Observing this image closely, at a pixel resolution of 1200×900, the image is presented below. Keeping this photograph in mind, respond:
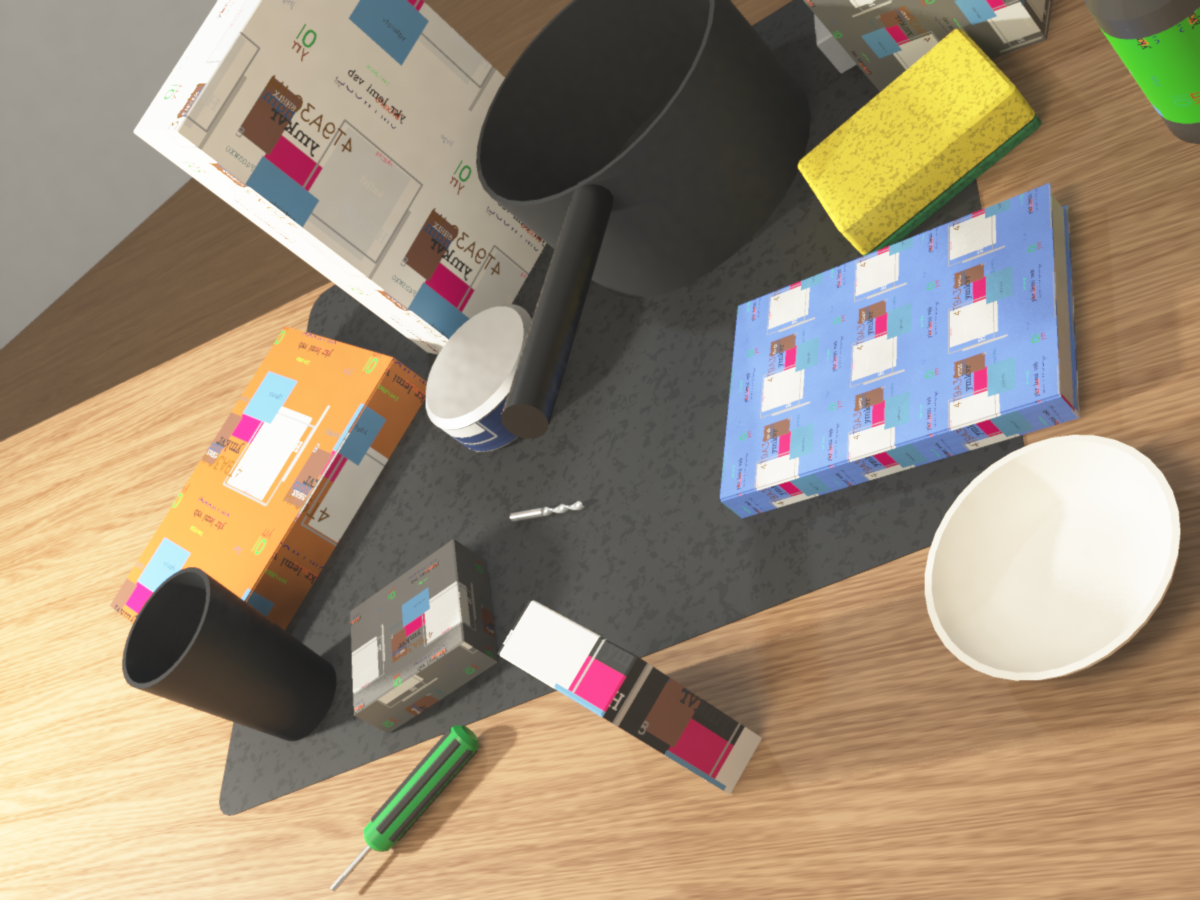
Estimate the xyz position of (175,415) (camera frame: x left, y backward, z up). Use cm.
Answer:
(33.1, -121.8, 2.7)

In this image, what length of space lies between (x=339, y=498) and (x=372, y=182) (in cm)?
19.7

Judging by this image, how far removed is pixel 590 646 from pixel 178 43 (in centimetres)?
306.3

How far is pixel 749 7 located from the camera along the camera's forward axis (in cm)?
244.7

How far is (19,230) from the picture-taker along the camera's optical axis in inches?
144.55

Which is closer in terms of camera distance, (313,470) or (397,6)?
(397,6)

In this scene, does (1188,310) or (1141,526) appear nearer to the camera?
(1141,526)

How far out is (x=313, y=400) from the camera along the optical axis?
1012 millimetres

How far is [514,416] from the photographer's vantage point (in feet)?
2.306

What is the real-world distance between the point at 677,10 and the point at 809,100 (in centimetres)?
9.9

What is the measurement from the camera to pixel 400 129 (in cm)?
91.2

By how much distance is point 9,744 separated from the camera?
1124mm

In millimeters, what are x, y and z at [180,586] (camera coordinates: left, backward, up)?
(235, -875, -76)

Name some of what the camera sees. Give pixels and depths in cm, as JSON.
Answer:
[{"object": "book", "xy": [283, 475], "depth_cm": 98.8}, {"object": "cup", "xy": [226, 659], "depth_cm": 83.7}]

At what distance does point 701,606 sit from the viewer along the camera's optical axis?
2.425 ft

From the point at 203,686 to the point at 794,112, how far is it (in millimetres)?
447

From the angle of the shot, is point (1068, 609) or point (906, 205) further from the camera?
point (906, 205)

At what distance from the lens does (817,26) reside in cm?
86.7
